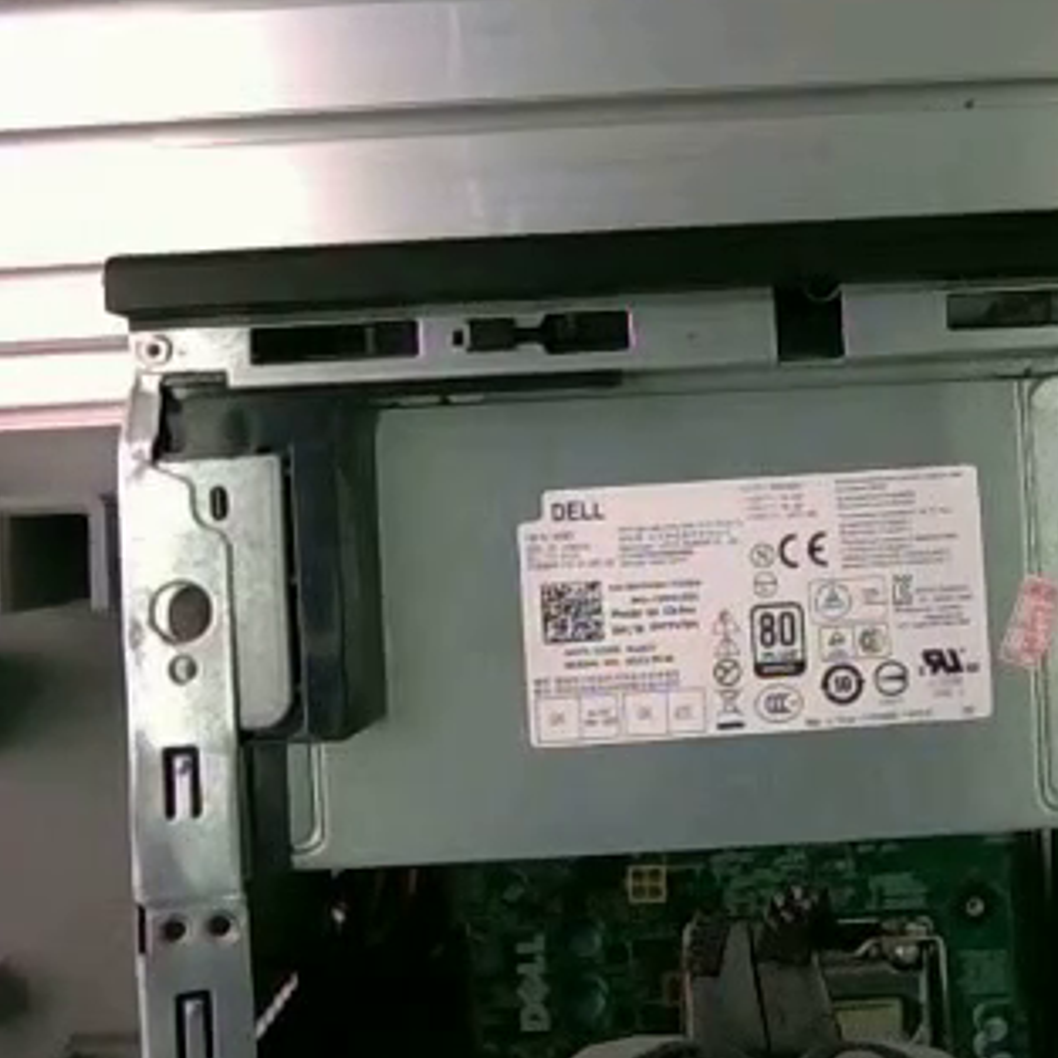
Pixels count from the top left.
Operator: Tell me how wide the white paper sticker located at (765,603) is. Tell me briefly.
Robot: 0.041 m, roughly.
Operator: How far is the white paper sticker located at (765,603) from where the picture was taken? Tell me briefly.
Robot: 0.223 m from the camera.
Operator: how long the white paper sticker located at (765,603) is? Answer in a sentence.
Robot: I'd put the white paper sticker located at (765,603) at 0.077 m.
